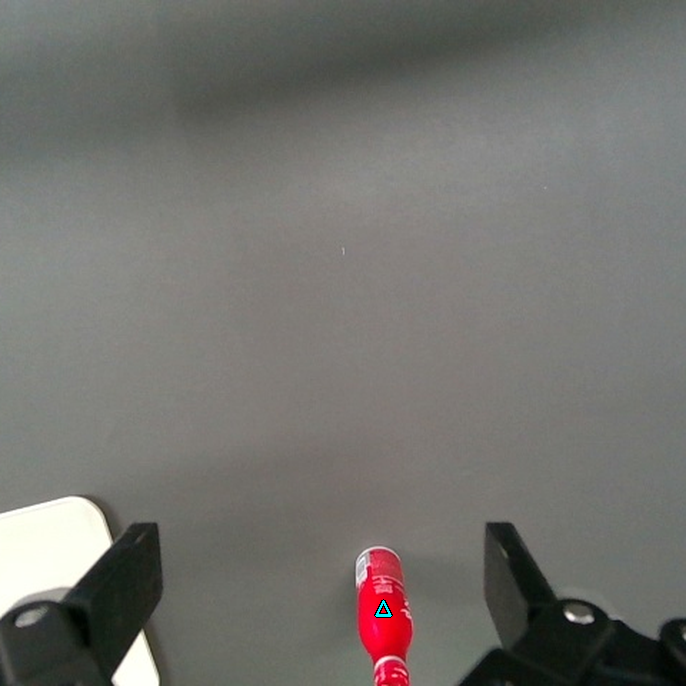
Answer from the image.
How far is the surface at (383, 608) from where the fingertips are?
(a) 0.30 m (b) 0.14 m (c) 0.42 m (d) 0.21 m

c

